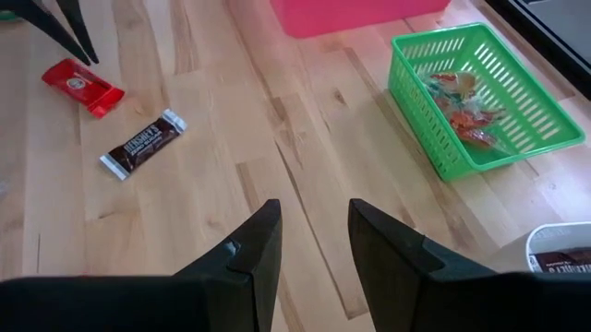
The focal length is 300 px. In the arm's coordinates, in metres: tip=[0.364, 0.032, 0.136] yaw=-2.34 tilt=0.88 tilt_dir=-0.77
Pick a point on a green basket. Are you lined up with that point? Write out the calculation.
Green basket: at (538, 130)
Going straight down, the gripper lands at: (306, 279)
Error right in the image ≈ 0.215 m
Error up in the image ≈ 0.126 m
Image right, in the arm's axes = (cos(yaw), sin(yaw)) = (cos(-2.34), sin(-2.34)) = (-0.696, -0.718)
Image up, in the arm's axes = (-sin(yaw), cos(yaw)) = (0.718, -0.696)
Move = error right × image right + error up × image up = 0.215 × (-0.696, -0.718) + 0.126 × (0.718, -0.696) = (-0.059, -0.242) m
New position = tip + move = (0.364, 0.032) + (-0.059, -0.242) = (0.305, -0.210) m
Length of the move = √((-0.059)² + (-0.242)²) = 0.249 m
Lined up (within 0.02 m)? 0.249 ≥ 0.02, so no
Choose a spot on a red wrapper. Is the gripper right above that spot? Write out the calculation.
Red wrapper: at (66, 77)
Going straight down, the gripper lands at: (306, 279)
Error right in the image ≈ -0.244 m
Error up in the image ≈ 0.189 m
Image right, in the arm's axes = (cos(yaw), sin(yaw)) = (cos(-2.34), sin(-2.34)) = (-0.696, -0.718)
Image up, in the arm's axes = (-sin(yaw), cos(yaw)) = (0.718, -0.696)
Move = error right × image right + error up × image up = -0.244 × (-0.696, -0.718) + 0.189 × (0.718, -0.696) = (0.306, 0.044) m
New position = tip + move = (0.364, 0.032) + (0.306, 0.044) = (0.670, 0.076) m
Length of the move = √(0.306² + 0.044²) = 0.309 m
Lined up (within 0.02 m)? 0.309 ≥ 0.02, so no
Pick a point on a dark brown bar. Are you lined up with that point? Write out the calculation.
Dark brown bar: at (130, 155)
Going straight down, the gripper lands at: (306, 279)
Error right in the image ≈ -0.158 m
Error up in the image ≈ 0.102 m
Image right, in the arm's axes = (cos(yaw), sin(yaw)) = (cos(-2.34), sin(-2.34)) = (-0.696, -0.718)
Image up, in the arm's axes = (-sin(yaw), cos(yaw)) = (0.718, -0.696)
Move = error right × image right + error up × image up = -0.158 × (-0.696, -0.718) + 0.102 × (0.718, -0.696) = (0.183, 0.042) m
New position = tip + move = (0.364, 0.032) + (0.183, 0.042) = (0.547, 0.074) m
Length of the move = √(0.183² + 0.042²) = 0.188 m
Lined up (within 0.02 m)? 0.188 ≥ 0.02, so no
